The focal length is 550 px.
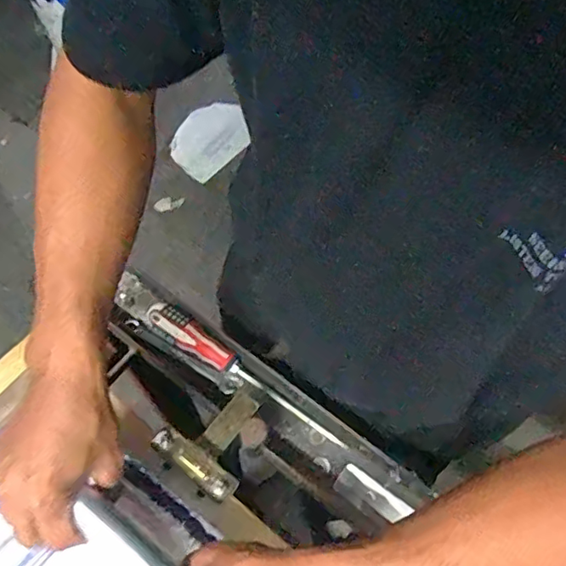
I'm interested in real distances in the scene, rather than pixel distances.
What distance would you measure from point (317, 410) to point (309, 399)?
13 millimetres

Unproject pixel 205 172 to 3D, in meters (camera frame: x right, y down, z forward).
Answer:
(-0.065, -0.093, 0.460)

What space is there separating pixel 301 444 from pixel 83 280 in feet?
0.857

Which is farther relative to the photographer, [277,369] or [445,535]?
[277,369]

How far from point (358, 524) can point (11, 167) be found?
1.697 meters

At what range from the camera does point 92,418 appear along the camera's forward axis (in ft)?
1.249

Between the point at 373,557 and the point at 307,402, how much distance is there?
22.4 centimetres

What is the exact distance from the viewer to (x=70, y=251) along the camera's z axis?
0.380 metres

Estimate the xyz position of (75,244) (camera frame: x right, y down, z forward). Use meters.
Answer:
(-0.144, -0.027, 0.381)

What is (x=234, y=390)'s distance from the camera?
0.549 metres

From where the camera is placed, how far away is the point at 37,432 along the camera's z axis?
36.8cm

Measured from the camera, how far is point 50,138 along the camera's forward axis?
15.10 inches

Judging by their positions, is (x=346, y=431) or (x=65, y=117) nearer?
(x=65, y=117)

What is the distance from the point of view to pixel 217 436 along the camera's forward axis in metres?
0.485

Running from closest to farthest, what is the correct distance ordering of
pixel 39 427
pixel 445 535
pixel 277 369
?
pixel 445 535, pixel 39 427, pixel 277 369

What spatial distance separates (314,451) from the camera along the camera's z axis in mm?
519

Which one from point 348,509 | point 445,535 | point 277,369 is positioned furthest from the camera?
point 277,369

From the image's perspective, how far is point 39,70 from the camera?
1.750m

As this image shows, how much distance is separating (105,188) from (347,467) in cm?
33.0

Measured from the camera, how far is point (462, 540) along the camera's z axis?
0.310 meters

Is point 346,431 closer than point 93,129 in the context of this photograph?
No

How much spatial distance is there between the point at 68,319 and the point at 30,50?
64.22 inches

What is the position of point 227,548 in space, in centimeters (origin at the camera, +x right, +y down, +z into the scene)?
(-3.7, 17.5, 35.6)
